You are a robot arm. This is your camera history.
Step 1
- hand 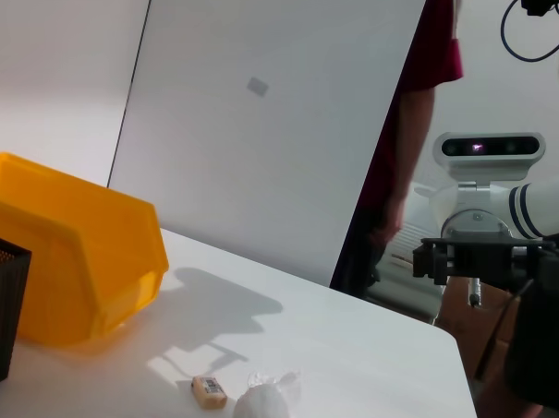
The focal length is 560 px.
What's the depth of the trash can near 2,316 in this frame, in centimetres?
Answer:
The depth is 40.9 centimetres.
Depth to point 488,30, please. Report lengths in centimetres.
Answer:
It's about 217.2 centimetres away.
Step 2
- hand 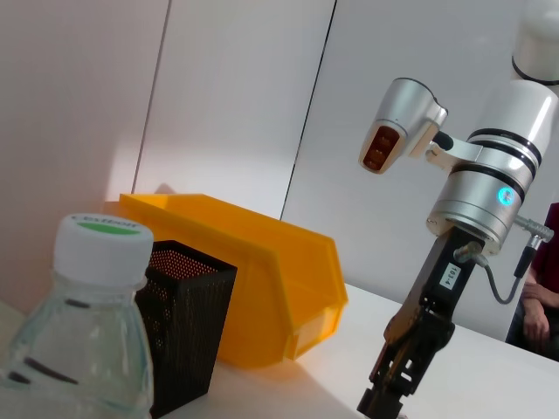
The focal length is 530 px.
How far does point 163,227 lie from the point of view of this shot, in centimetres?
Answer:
Roughly 51.1 centimetres.
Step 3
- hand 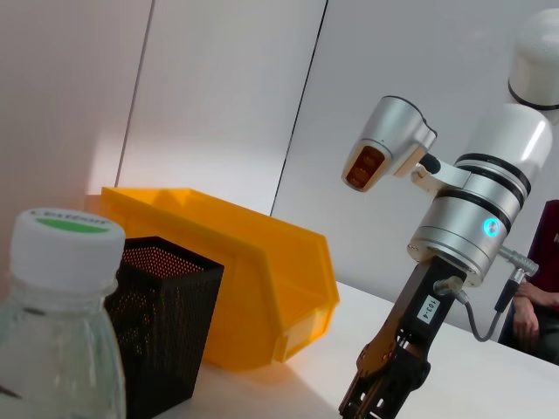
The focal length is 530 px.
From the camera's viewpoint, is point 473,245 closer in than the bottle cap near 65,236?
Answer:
Nope.
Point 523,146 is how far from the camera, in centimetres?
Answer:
41.5 centimetres or so.
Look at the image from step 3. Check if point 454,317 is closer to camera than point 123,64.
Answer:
Nope.
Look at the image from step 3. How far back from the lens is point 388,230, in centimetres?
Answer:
It's about 84.5 centimetres away.
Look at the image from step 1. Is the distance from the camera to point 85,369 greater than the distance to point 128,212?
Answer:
Nope.
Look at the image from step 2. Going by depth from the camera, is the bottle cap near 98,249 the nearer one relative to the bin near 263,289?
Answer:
Yep.
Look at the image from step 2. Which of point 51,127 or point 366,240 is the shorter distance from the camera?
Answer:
Point 51,127 is nearer the lens.
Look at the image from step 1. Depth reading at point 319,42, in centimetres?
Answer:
Its depth is about 84.4 centimetres.
